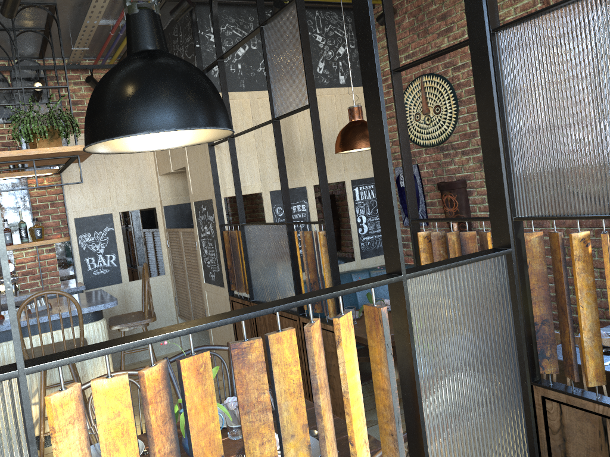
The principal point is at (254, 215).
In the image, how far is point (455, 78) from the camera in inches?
165

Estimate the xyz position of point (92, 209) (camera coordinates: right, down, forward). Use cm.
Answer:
(-173, -6, 558)

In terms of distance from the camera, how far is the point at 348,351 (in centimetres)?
104

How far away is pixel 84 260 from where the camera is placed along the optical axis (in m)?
5.53

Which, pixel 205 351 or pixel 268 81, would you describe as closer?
pixel 205 351

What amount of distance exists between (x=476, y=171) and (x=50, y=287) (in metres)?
4.18

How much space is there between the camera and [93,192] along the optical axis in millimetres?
5589

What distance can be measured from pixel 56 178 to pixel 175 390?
3582mm

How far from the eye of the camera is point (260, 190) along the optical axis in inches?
179

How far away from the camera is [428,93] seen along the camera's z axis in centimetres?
441

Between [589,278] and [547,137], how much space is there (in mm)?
472

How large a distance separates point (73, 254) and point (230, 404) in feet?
12.8

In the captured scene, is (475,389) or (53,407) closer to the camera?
(53,407)

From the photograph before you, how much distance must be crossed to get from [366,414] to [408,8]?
3348 millimetres

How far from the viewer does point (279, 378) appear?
97cm

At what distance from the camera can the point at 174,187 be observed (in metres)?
5.89

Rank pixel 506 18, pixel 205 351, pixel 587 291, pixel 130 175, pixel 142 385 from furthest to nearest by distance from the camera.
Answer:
pixel 130 175 → pixel 506 18 → pixel 587 291 → pixel 205 351 → pixel 142 385

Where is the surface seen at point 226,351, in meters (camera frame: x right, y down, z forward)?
(-0.25, 1.22, 4.66)

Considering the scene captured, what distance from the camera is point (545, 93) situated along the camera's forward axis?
67.1 inches

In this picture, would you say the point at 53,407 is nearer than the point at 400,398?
Yes

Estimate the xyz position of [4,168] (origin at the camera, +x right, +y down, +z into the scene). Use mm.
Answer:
(-2499, -468, 5231)

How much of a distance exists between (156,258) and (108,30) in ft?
7.99

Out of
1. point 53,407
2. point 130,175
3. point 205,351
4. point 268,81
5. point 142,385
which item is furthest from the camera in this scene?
point 130,175
